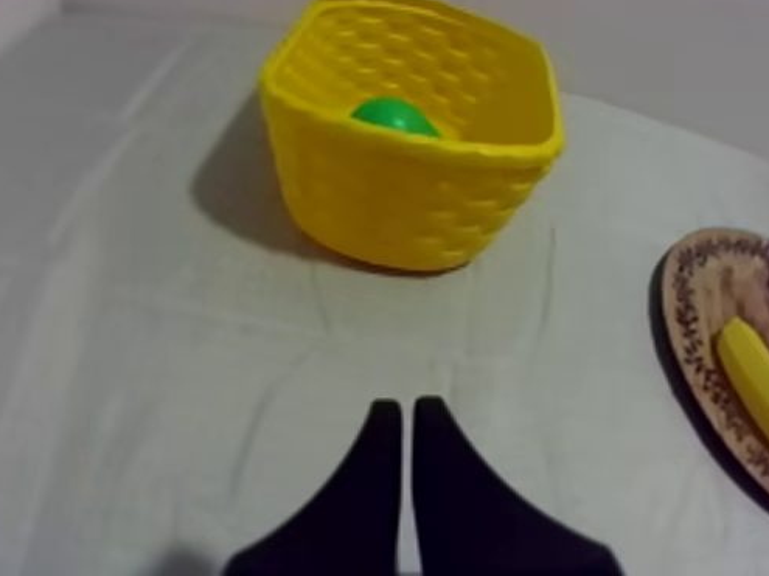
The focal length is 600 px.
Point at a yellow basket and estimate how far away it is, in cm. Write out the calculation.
Location: (403, 197)
Edge pixels: (262, 79), (537, 182)
Size in the image = √((537 − 262)² + (182 − 79)²) = 294 px
Actual size ≈ 17.6 cm
Distance from the camera = focal length × actual size / size in the image = 600 × 17.6 / 294 = 35.9 cm
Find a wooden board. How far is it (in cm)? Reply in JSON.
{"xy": [721, 263], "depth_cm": 49.6}
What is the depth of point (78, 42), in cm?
55.2
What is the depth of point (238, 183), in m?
0.439
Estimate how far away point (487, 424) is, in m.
0.339
